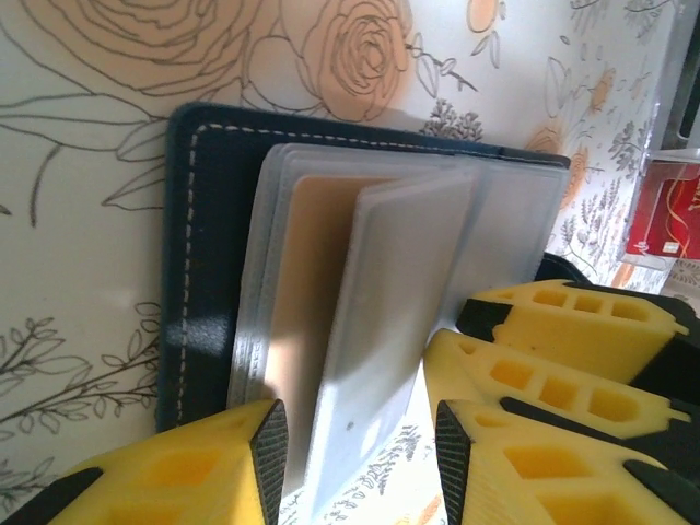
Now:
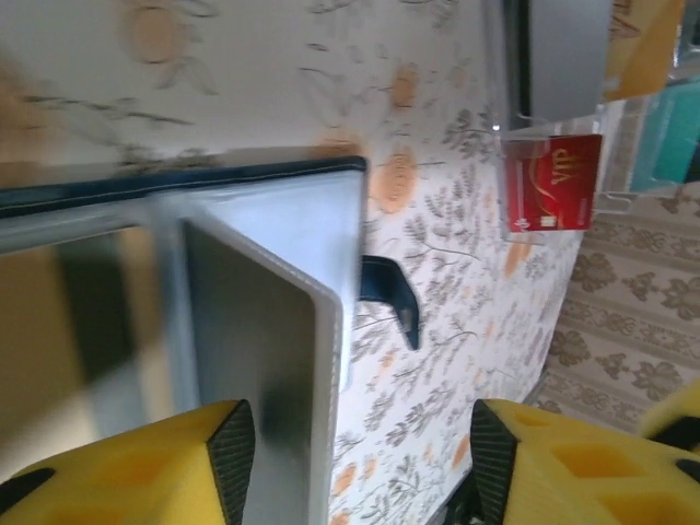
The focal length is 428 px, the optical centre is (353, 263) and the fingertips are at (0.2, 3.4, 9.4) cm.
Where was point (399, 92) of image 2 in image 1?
[598, 94]
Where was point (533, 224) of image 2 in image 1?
[653, 248]
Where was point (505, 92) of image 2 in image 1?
[669, 111]
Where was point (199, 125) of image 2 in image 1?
[480, 93]
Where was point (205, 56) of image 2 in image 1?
[502, 32]
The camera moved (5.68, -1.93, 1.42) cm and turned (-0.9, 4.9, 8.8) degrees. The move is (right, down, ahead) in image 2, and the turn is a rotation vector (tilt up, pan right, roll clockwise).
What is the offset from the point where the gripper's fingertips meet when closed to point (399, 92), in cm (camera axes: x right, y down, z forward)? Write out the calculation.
Match in image 1: (598, 94)
Lens distortion: small
With the camera's turn undone = (598, 94) rotated by (0.9, -4.9, -8.8) degrees = (525, 62)
Parallax in x = 525 − 399 = 126 px
Pixels from centre = 525 − 353 = 172 px
Depth = (focal length × move right − pixels from centre × move ahead) ÷ parallax = (428 × 5.68 − 172 × 1.42) ÷ 126 = (2431.04 − 244.24) ÷ 126 = 2186.8 ÷ 126 = 17.4 cm
Right of the camera = (x − centre x) × depth ÷ focal length = (399 − 353) × 17.4 ÷ 428 = 1.9 cm
Down from the camera = (y − centre y) × depth ÷ focal length = (92 − 263) × 17.4 ÷ 428 = -7.0 cm
Offset = (right, down, depth) − fingertips = (1.9, -7.0, 17.4) − (0.2, 3.4, 9.4) = (1.7, -10.4, 8.0) cm
Would the fingertips close on that exact spot? no
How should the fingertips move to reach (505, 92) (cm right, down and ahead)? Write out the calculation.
Match in image 1: (669, 111)
Lens distortion: small
With the camera's turn undone = (669, 111) rotated by (0.9, -4.9, -8.8) degrees = (592, 70)
Parallax in x = 592 − 505 = 87 px
Pixels from centre = 592 − 353 = 239 px
Depth = (focal length × move right − pixels from centre × move ahead) ÷ parallax = (428 × 5.68 − 239 × 1.42) ÷ 87 = (2431.04 − 339.38) ÷ 87 = 2091.66 ÷ 87 = 24.0 cm
Right of the camera = (x − centre x) × depth ÷ focal length = (505 − 353) × 24.0 ÷ 428 = 8.5 cm
Down from the camera = (y − centre y) × depth ÷ focal length = (92 − 263) × 24.0 ÷ 428 = -9.6 cm
Offset = (right, down, depth) − fingertips = (8.5, -9.6, 24.0) − (0.2, 3.4, 9.4) = (8.3, -13.0, 14.6) cm
Would the fingertips close on that exact spot? no
